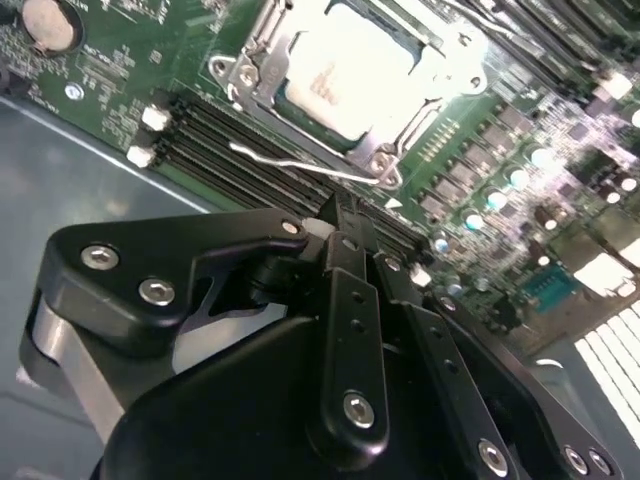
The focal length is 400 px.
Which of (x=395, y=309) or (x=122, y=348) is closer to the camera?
(x=122, y=348)

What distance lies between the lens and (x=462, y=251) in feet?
0.700

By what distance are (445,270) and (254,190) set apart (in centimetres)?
11.3

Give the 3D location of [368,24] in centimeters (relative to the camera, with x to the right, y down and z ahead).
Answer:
(1.9, -8.2, 15.1)

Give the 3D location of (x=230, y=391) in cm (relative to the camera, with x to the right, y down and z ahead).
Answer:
(-1.4, 2.5, 6.3)

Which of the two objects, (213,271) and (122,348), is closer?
(122,348)

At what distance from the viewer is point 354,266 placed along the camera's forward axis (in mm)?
110

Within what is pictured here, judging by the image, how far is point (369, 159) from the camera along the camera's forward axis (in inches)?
7.17

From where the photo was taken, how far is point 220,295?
0.330 ft

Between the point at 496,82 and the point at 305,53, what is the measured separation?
0.266ft

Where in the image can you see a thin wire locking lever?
[300,166]

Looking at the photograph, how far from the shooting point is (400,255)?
21.2 cm

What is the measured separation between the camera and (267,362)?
0.235ft

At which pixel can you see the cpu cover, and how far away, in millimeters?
[400, 130], 175 millimeters

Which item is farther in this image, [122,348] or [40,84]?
[40,84]

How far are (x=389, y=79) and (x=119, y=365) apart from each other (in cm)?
14.4

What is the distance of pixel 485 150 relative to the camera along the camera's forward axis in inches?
7.08

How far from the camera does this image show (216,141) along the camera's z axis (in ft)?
0.610

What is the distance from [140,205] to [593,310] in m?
0.231
